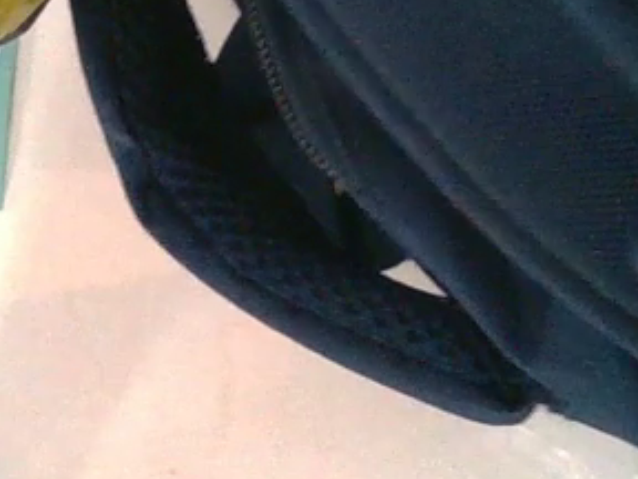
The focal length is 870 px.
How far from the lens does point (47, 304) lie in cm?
32.7

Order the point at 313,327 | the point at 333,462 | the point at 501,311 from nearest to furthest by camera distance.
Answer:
the point at 501,311
the point at 313,327
the point at 333,462

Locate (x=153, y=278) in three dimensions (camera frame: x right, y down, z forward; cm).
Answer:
(-5.4, 1.3, 27.9)

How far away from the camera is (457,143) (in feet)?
0.354

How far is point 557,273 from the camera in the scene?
0.108 m

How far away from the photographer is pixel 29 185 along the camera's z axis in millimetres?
326

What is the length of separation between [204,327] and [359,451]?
0.214ft

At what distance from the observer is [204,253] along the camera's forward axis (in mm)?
160

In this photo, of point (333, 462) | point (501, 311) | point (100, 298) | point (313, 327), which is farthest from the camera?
point (100, 298)

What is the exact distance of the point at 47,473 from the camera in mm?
341

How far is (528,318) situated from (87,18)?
9.6 centimetres

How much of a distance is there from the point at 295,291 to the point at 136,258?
5.58 inches

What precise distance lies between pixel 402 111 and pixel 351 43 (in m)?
0.011

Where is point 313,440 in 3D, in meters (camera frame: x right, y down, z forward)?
(-0.002, 0.055, 0.238)

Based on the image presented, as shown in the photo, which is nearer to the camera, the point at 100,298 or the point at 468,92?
the point at 468,92

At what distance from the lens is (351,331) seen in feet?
0.497

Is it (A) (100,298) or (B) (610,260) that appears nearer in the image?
(B) (610,260)

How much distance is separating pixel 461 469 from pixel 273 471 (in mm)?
65

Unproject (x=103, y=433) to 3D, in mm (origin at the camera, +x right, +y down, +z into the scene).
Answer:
(-78, 70, 310)

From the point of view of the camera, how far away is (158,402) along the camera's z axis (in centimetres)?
28.5

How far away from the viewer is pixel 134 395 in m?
0.294
